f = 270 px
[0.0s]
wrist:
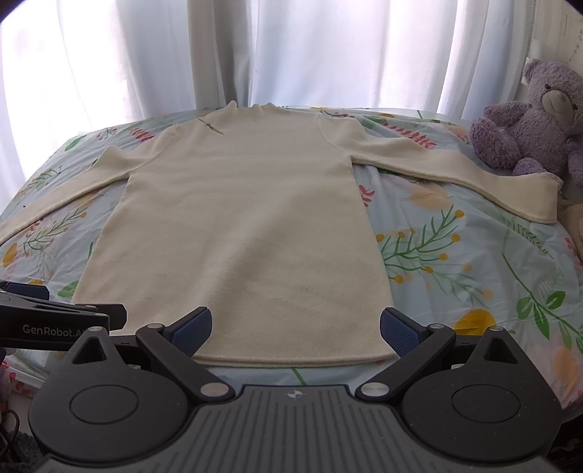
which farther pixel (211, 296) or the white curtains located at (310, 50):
the white curtains located at (310, 50)
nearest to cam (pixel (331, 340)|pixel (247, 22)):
pixel (331, 340)
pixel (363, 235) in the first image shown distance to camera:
12.7 inches
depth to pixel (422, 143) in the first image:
18.7 inches
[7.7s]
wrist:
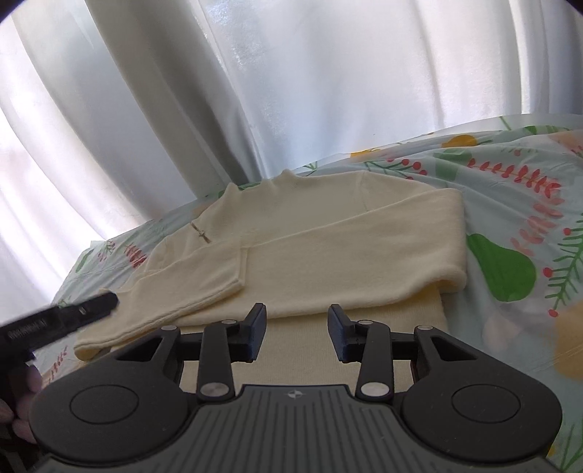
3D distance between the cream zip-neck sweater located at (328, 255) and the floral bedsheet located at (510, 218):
7.5 inches
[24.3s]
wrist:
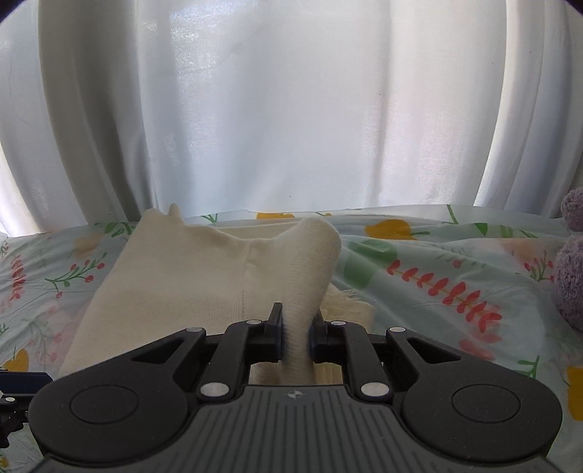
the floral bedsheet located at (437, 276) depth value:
9.8 inches
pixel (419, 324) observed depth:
8.3 inches
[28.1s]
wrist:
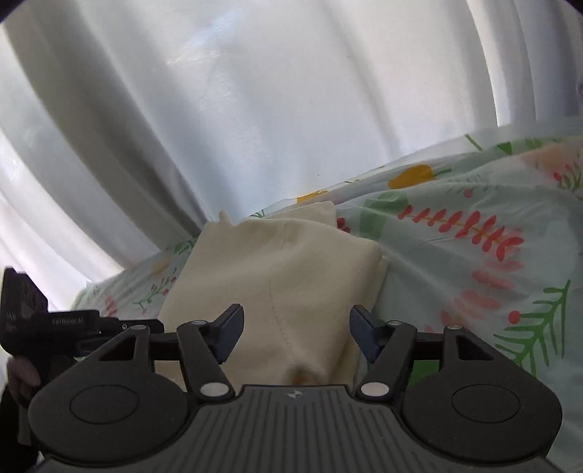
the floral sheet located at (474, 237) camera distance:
8.2 inches
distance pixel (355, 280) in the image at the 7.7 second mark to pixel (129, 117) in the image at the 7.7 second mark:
18.2 inches
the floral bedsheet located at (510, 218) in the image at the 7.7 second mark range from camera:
8.1 inches
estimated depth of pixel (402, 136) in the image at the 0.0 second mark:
19.3 inches
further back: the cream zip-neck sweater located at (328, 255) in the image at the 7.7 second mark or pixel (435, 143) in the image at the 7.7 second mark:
pixel (435, 143) in the image at the 7.7 second mark
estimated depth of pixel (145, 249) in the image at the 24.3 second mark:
10.0 inches
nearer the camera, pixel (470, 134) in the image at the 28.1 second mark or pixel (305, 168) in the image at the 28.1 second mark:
pixel (470, 134) in the image at the 28.1 second mark
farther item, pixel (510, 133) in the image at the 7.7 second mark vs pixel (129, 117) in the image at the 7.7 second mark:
pixel (129, 117) in the image at the 7.7 second mark
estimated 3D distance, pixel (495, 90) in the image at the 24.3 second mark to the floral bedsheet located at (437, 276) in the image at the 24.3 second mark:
10.8 inches
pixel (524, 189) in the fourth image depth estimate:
7.5 inches
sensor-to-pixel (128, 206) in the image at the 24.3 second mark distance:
14.8 inches
